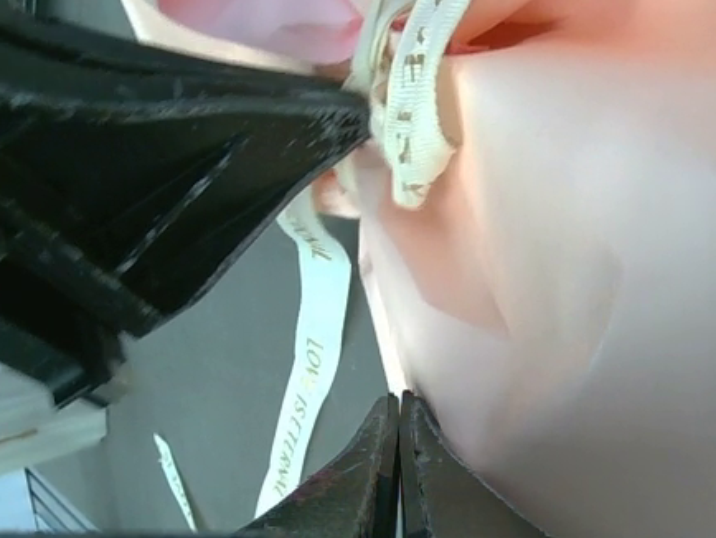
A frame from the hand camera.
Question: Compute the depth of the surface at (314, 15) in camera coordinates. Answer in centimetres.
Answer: It's about 18.0 centimetres away.

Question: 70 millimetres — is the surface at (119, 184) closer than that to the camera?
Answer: no

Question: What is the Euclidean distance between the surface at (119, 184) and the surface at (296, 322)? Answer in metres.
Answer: Somewhere around 0.165 metres.

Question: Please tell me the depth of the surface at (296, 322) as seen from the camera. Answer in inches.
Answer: 12.4 inches.

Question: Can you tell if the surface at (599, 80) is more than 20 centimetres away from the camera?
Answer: no

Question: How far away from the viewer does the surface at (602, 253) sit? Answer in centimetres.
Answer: It's about 12.3 centimetres away.

